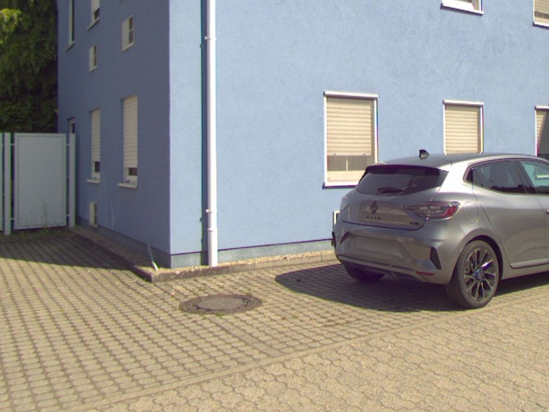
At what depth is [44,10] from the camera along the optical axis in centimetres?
1493

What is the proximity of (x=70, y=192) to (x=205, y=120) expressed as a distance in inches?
225

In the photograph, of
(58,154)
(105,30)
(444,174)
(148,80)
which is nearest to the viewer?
(444,174)

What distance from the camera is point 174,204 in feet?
22.7

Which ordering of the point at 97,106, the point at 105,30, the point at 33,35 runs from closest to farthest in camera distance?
1. the point at 105,30
2. the point at 97,106
3. the point at 33,35

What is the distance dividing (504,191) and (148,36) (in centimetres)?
482

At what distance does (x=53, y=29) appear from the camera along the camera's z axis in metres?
14.6

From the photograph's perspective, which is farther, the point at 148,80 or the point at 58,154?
the point at 58,154

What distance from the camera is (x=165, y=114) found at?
7.01m

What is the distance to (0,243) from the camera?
9774 mm

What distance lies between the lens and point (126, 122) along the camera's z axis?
8.86m

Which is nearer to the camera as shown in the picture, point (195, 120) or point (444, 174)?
point (444, 174)

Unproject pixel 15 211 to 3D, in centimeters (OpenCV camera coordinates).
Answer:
(-494, 8, 1131)

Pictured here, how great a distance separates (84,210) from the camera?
37.6 feet

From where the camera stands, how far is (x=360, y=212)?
5.85m

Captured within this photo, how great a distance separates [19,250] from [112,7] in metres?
3.91

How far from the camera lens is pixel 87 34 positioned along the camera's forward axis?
10846 millimetres

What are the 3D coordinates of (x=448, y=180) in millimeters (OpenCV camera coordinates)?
(1646, -231, 5322)

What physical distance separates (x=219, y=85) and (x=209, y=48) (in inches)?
18.3

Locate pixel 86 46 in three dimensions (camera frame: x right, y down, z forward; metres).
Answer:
(-3.61, -2.96, 10.97)

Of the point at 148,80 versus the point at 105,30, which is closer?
the point at 148,80

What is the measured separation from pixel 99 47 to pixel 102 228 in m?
3.03

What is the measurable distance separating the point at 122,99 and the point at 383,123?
402cm
